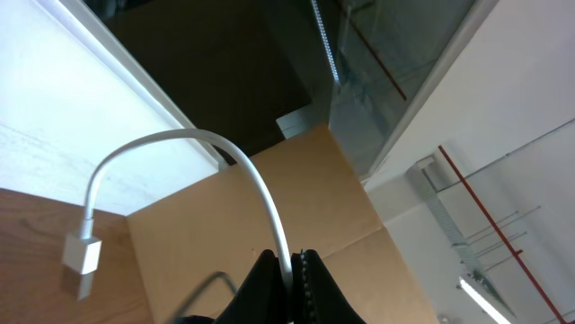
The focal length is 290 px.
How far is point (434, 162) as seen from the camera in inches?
128.09

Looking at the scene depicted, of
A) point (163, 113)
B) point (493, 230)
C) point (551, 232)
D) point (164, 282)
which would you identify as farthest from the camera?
point (493, 230)

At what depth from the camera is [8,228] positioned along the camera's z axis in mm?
575

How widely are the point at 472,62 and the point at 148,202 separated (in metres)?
1.370

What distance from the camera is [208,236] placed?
959 mm

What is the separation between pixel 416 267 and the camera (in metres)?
3.178

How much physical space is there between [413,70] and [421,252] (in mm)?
2491

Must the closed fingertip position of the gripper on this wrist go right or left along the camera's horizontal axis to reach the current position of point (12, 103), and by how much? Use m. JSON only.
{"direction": "left", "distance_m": 0.423}

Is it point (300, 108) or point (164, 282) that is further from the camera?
point (300, 108)

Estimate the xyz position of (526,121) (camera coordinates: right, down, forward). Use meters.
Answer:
(1.724, -0.293, 2.104)

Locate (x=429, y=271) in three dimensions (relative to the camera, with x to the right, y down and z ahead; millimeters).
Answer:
(1517, 1184, 3152)

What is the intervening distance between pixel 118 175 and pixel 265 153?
45.6 cm

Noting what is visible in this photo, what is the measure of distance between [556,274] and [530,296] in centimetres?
31.4

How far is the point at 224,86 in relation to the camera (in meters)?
0.908

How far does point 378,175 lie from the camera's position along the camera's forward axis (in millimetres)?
2793

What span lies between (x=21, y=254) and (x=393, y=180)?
3386 mm

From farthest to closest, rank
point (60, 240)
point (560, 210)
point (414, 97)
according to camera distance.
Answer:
1. point (560, 210)
2. point (414, 97)
3. point (60, 240)

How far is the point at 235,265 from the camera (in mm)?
925

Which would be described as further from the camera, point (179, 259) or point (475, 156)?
point (475, 156)

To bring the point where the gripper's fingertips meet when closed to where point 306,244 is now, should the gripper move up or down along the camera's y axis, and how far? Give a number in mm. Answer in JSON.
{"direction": "down", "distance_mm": 226}

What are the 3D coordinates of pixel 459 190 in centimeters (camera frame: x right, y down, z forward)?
(179.5, 29.6, 306.1)

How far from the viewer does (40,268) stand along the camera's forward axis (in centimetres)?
60.2

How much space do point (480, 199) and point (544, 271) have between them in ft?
2.609

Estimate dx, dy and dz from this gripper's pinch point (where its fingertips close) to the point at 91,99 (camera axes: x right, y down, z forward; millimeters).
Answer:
(-343, -142, 406)

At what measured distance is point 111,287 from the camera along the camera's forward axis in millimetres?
779

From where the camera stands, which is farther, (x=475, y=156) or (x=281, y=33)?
(x=475, y=156)

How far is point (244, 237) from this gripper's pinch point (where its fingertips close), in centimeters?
89.0
